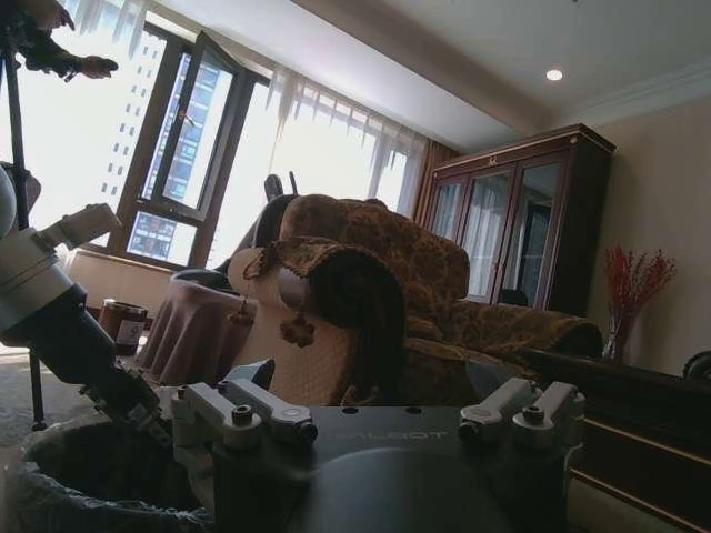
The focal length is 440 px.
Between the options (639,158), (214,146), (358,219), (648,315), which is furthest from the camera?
(214,146)

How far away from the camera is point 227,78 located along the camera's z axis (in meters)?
3.635

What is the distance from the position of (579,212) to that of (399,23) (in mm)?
1812

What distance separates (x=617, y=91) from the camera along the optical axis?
316.6cm

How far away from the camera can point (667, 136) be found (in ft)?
9.248

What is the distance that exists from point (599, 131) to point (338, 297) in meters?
3.081

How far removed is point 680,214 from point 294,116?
291.9 centimetres

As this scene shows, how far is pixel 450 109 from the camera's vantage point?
141.07 inches

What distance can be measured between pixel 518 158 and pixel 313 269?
2783 mm

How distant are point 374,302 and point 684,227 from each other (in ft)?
8.036

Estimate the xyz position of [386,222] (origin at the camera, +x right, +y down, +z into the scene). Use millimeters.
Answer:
(164, -214, 1950)

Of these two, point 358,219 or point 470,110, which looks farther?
point 470,110

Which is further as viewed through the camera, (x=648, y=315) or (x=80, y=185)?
(x=80, y=185)

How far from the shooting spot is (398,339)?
121.4 centimetres

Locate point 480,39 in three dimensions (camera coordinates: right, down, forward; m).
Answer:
(0.909, -1.603, 2.984)

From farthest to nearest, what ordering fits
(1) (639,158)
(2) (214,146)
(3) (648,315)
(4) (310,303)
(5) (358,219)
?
(2) (214,146) > (1) (639,158) > (3) (648,315) > (5) (358,219) > (4) (310,303)

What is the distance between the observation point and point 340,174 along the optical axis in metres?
3.965

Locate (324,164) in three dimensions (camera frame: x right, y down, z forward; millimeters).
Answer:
(-218, -946, 3895)

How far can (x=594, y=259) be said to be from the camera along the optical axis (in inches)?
119.65

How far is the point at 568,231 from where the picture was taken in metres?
2.902

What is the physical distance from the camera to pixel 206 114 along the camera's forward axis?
3564 millimetres

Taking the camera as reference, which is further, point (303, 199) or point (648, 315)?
point (648, 315)

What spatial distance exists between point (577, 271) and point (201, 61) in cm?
322.5
